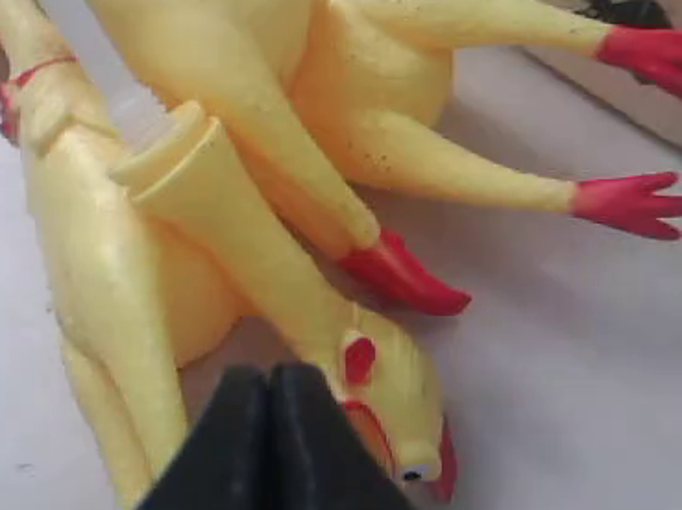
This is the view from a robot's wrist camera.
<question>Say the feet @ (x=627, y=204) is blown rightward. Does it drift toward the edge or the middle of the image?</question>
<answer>the edge</answer>
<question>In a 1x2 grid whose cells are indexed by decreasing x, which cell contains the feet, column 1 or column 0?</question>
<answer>column 0</answer>
